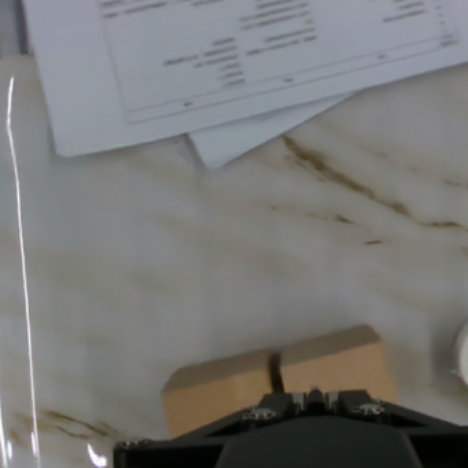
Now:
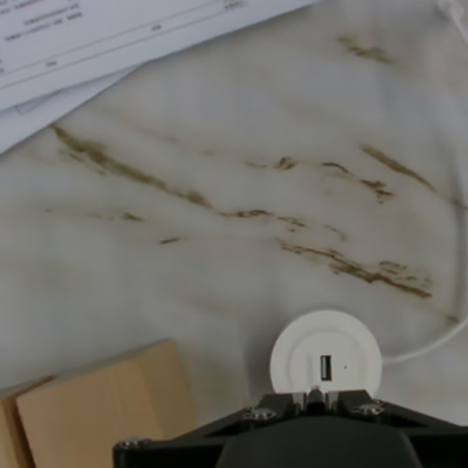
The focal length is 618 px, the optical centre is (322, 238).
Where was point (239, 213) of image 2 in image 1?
[434, 223]
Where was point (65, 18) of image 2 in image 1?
[301, 39]
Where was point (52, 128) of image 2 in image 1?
[282, 137]
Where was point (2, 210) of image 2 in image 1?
[233, 204]
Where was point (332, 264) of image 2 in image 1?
out of view
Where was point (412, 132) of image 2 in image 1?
out of view
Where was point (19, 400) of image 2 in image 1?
[282, 370]
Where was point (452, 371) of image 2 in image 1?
out of view
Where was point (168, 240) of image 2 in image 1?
[373, 241]
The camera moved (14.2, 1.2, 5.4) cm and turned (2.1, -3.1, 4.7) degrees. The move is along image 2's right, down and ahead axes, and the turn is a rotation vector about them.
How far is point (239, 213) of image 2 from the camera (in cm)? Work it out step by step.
Match in image 1: (434, 223)
Lens distortion: small
Corrected for the turn = (434, 223) rotated by (-2.1, 3.1, -4.7) degrees = (468, 235)
Shift in x = 468 - 239 = 229 px
Pixels from centre = 468 - 322 = 146 px
Depth = (focal length * move right - pixels from centre * move ahead) / shift = (618 * 14.2 - 146 * 5.4) / 229 = (8775.6 - 788.4) / 229 = 7987.2 / 229 = 34.9 cm
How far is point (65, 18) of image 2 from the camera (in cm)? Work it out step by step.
Match in image 1: (301, 39)
Lens distortion: small
Corrected for the turn = (301, 39) rotated by (-2.1, 3.1, -4.7) degrees = (319, 65)
Shift in x = 319 - 65 = 254 px
Pixels from centre = 319 - 322 = -3 px
Depth = (focal length * move right - pixels from centre * move ahead) / shift = (618 * 14.2 - (-3) * 5.4) / 254 = (8775.6 - (-16.2)) / 254 = 8791.8 / 254 = 34.6 cm
